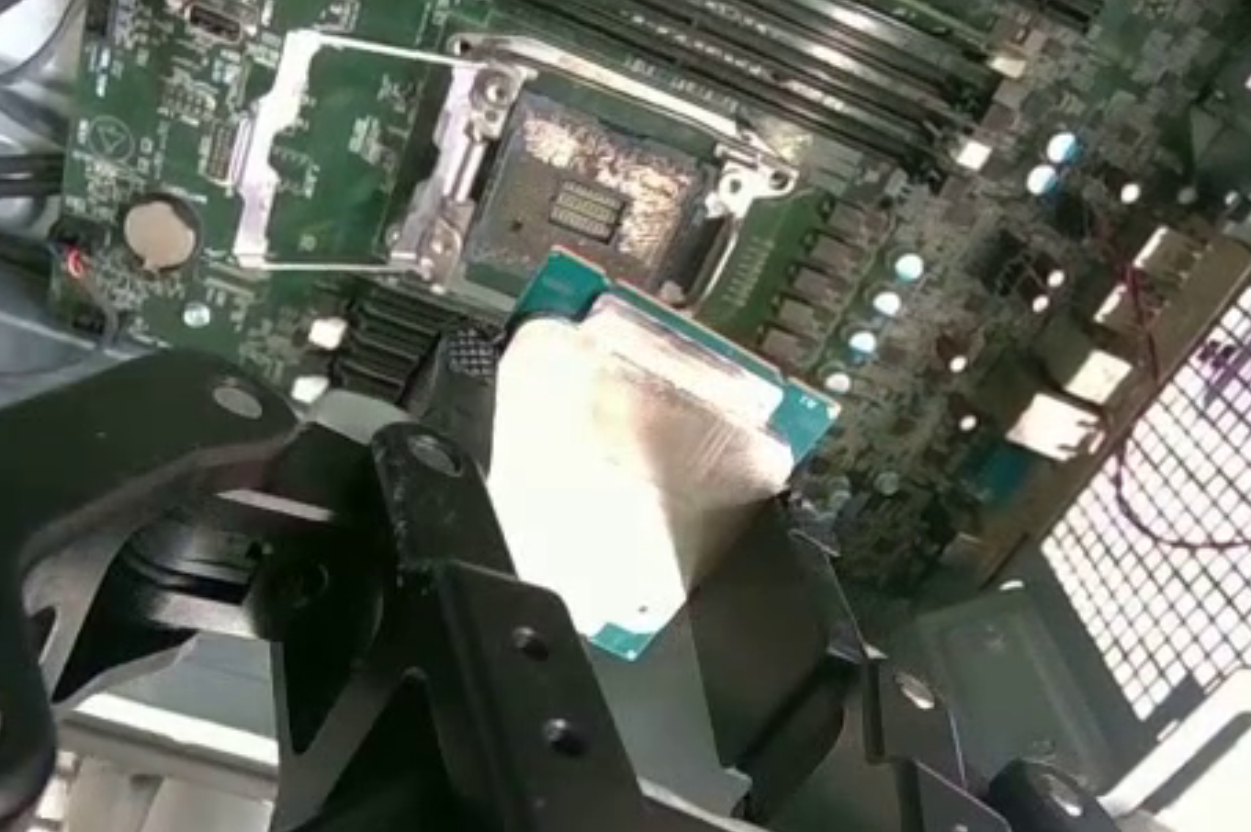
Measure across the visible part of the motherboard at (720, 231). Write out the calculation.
True size ≈ 32.5 cm
Edges: (64, 231), (1213, 231)
Apparent size = 1213 - 64 = 1149 px
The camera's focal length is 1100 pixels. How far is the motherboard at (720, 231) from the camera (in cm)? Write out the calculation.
Depth = focal length * true size / apparent size = 1100 * 32.5 / 1149 = 31.1 cm
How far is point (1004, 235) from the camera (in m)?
0.314
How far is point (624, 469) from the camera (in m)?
0.145
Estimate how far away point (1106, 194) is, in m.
0.304
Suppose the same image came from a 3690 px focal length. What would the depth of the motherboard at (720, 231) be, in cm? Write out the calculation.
Depth = focal length * true size / apparent size = 3690 * 32.5 / 1149 = 104.4 cm
